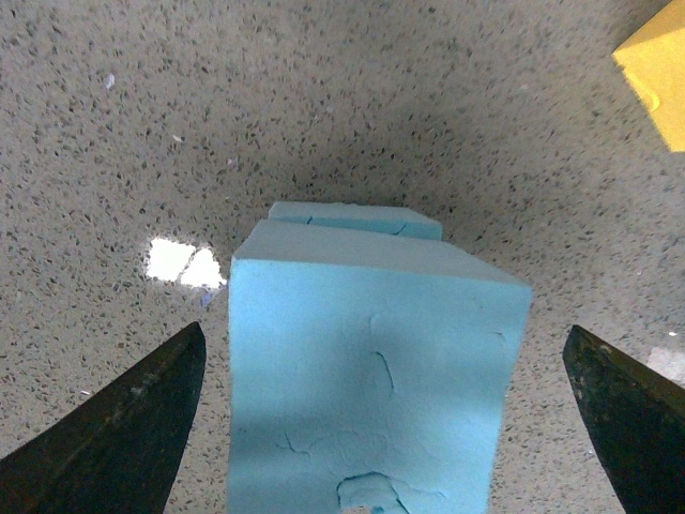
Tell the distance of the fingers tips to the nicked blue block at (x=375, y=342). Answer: 0.7in
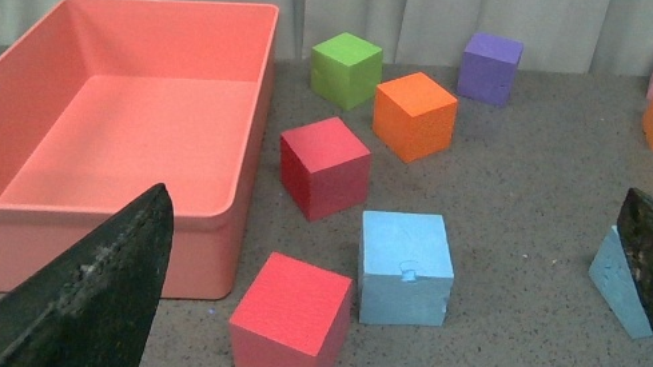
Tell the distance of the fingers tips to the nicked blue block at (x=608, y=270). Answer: 15.1in
